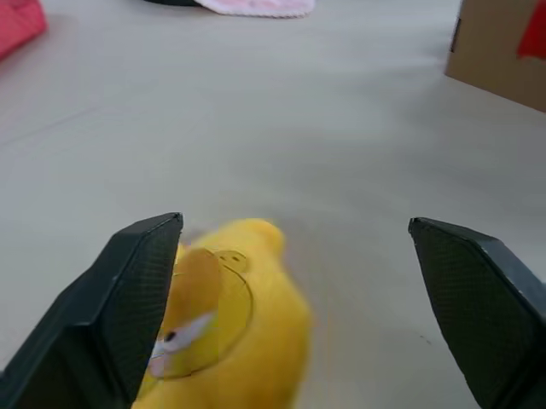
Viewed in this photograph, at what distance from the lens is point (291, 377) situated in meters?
0.110

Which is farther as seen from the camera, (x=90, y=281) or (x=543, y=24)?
(x=543, y=24)

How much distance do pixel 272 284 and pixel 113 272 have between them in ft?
0.219

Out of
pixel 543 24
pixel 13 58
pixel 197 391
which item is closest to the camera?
pixel 197 391

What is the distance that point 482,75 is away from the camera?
11.66 inches

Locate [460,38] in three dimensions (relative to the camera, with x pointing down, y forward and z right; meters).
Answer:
(-0.151, 0.298, 0.169)

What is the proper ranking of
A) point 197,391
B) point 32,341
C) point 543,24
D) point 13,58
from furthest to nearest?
point 13,58 → point 543,24 → point 197,391 → point 32,341

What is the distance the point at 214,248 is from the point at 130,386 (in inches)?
2.62

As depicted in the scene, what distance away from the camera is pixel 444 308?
8.4 cm

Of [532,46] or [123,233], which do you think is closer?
[123,233]

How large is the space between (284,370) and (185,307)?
0.124 ft

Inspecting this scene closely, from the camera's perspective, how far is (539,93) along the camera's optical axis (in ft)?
0.884

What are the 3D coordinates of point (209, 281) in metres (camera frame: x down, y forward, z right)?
(0.026, 0.114, -0.021)

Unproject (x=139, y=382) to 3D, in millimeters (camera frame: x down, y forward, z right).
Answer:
(37, 71, -28)

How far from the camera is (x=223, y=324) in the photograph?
10.5cm

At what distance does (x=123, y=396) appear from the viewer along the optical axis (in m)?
0.066

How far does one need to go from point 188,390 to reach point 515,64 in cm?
33.4

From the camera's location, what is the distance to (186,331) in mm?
105

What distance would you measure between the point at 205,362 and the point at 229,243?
1.93 inches

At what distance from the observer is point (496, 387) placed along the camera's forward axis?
0.213ft

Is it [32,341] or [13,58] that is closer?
[32,341]

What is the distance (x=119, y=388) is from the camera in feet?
0.210
